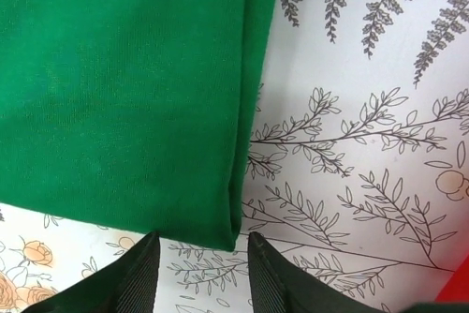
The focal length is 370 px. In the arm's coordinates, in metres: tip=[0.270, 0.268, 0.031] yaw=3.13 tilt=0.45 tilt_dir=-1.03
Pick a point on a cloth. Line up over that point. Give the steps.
Cloth: pixel (86, 93)
Spot straight below the gripper: (202, 240)
Gap right in the picture ≈ -0.038 m
Gap up in the picture ≈ 0.060 m
Picture right, in the arm's axes = (cos(yaw), sin(yaw)) = (cos(3.13), sin(3.13)) = (-1.000, 0.012)
Picture up, in the arm's axes = (-sin(yaw), cos(yaw)) = (-0.012, -1.000)
Move = gap right · picture right + gap up · picture up = -0.038 · (-1.000, 0.012) + 0.060 · (-0.012, -1.000) = (0.037, -0.060) m
Target = tip + move = (0.270, 0.268) + (0.037, -0.060) = (0.307, 0.208) m
Length of the move = √(0.037² + (-0.060)²) = 0.070 m
Already lined up (within 0.02 m)? 0.070 ≥ 0.02, so no
